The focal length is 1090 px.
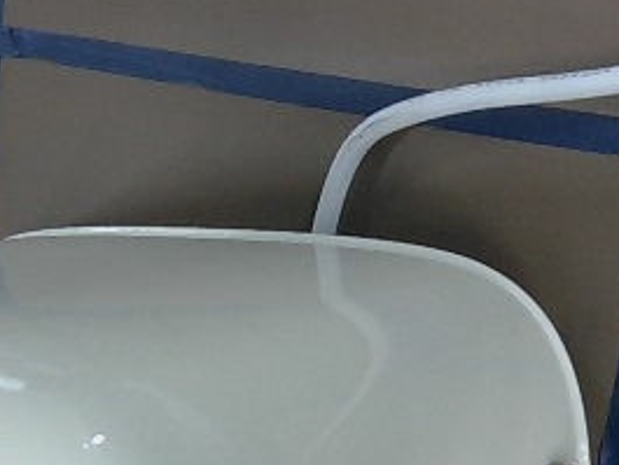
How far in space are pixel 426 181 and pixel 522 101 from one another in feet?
0.120

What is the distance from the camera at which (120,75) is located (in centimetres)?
36.6

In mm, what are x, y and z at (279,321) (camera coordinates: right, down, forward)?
(-6, 17, 212)

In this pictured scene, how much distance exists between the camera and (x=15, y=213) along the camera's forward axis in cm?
39.6

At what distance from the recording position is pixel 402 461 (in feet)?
0.665

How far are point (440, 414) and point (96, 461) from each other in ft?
0.251

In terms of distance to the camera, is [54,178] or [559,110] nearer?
[559,110]

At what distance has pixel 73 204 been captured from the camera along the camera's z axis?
38.1 cm

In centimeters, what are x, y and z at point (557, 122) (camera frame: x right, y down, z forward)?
(6.6, -2.9, 28.8)

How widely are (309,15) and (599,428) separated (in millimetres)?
146

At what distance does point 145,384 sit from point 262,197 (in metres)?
0.164

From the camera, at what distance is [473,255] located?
0.998 ft

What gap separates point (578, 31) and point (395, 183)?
67 mm

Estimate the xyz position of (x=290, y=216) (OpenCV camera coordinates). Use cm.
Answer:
(-0.6, -0.5, 33.6)

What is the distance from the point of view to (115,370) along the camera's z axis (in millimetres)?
183

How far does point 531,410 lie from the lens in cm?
25.0

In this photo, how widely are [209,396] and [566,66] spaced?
152mm

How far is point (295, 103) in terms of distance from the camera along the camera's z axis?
331mm

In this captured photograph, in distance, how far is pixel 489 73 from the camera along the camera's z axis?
29.8cm
